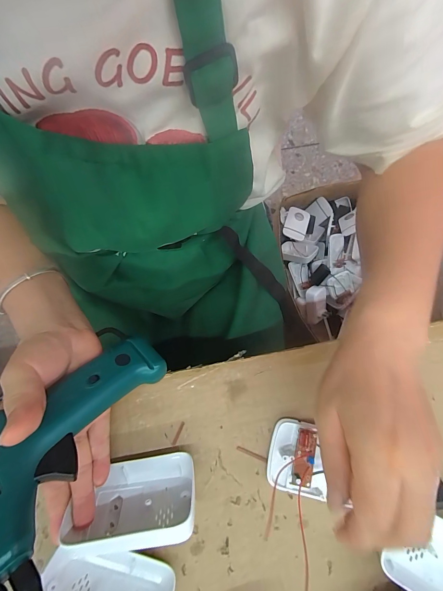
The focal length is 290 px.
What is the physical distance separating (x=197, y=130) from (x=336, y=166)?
1.115 metres

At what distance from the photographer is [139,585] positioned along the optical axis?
23.6 cm

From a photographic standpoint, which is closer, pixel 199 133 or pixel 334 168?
pixel 199 133

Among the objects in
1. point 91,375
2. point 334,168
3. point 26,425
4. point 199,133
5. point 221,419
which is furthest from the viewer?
point 334,168

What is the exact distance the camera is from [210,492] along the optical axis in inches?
10.09

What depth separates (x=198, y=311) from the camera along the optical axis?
17.91 inches

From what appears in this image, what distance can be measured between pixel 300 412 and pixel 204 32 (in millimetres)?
281

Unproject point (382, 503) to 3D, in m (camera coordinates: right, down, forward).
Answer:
(0.084, 0.109, 0.153)

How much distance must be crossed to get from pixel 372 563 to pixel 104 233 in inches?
13.61

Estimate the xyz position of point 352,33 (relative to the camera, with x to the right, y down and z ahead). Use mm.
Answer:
(74, -149, 166)

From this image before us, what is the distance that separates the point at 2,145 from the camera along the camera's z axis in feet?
0.598

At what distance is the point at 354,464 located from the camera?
165 millimetres

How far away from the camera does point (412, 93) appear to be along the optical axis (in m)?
0.199

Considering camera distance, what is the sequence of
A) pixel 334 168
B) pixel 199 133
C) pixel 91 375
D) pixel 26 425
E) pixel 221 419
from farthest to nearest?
1. pixel 334 168
2. pixel 221 419
3. pixel 91 375
4. pixel 199 133
5. pixel 26 425

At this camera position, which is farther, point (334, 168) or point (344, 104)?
point (334, 168)

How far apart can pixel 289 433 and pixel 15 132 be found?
302mm

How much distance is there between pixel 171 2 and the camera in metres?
0.145

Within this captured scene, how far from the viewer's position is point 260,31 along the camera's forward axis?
169 mm

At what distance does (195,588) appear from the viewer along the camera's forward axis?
0.239 m

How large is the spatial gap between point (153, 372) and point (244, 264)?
0.697ft

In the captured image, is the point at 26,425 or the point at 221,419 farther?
the point at 221,419

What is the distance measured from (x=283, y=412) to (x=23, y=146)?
0.930ft

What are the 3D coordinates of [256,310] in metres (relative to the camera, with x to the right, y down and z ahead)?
(0.050, 0.021, 0.413)
